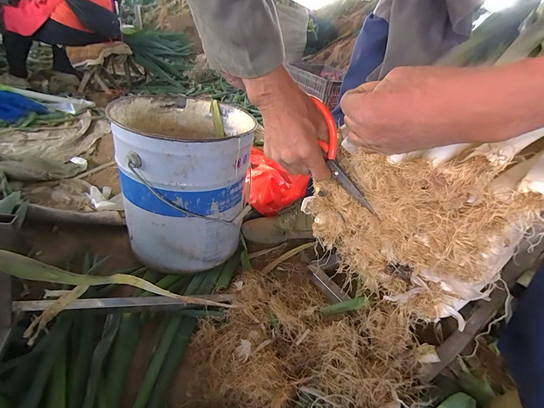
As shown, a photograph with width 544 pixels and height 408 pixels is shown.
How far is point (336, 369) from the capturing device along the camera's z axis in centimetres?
39.3

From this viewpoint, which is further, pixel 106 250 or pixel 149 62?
pixel 149 62

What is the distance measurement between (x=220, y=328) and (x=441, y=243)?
375mm

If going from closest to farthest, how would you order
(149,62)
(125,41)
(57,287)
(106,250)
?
(57,287), (106,250), (125,41), (149,62)

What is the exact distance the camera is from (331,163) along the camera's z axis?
37.8 cm

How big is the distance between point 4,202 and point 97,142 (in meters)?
0.59

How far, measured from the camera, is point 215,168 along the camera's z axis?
0.49 meters

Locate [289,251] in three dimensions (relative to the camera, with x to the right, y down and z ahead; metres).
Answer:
(0.047, 0.125, 0.719)

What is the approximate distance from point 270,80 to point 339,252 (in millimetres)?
280

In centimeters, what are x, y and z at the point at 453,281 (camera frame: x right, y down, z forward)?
(21.8, 9.4, 32.4)

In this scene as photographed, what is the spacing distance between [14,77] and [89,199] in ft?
2.65

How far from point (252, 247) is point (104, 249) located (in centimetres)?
34.4

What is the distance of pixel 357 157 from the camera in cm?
34.6

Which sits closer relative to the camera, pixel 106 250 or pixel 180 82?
pixel 106 250

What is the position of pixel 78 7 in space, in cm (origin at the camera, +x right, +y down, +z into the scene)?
(-83.5, -84.8, 116.4)

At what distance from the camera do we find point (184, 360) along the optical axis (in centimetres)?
44.1

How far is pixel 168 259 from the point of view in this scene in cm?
57.3

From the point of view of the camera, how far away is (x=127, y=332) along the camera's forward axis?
1.529ft

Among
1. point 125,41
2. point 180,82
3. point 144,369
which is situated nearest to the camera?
point 144,369

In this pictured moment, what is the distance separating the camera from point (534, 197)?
22.6 cm

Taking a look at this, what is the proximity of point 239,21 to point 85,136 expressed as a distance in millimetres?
1029

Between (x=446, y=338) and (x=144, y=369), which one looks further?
(x=446, y=338)

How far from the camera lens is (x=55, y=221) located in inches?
24.47
